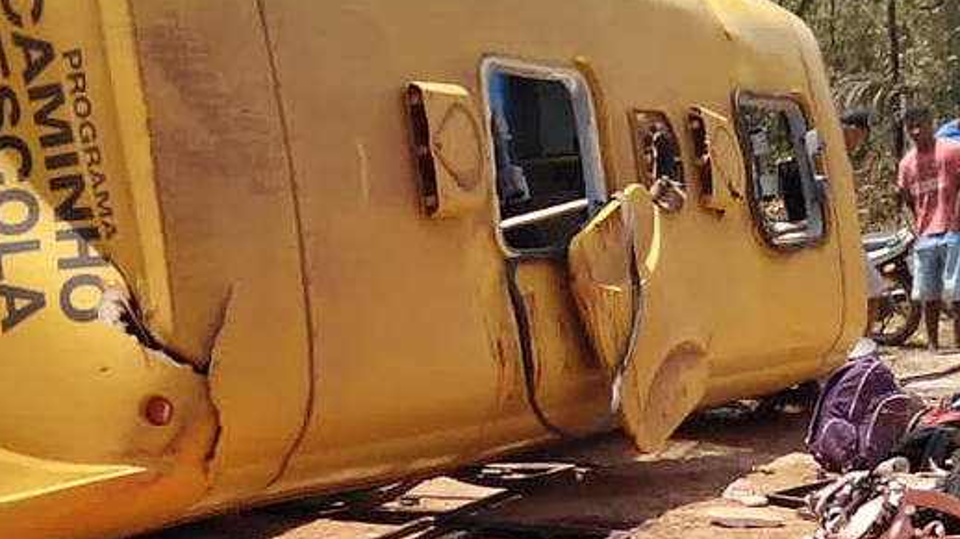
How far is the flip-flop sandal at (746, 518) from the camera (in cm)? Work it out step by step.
Endpoints: (707, 519), (784, 521)
Real size ≈ 28.2 cm
Size in pixels = √((784 - 707)² + (521 - 519)²) = 77 px
Focal length ≈ 1560 px
Distance = focal length × real size / size in pixels = 1560 × 28.2 / 77 = 571.3 cm
